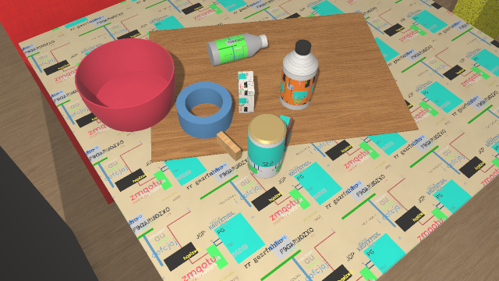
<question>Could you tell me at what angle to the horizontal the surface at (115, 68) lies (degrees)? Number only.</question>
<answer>78</answer>
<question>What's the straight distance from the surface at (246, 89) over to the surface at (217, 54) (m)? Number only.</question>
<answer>0.146</answer>
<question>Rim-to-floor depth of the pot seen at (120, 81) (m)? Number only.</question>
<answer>0.083</answer>
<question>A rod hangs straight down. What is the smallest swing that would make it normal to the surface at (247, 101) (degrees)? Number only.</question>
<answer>90</answer>
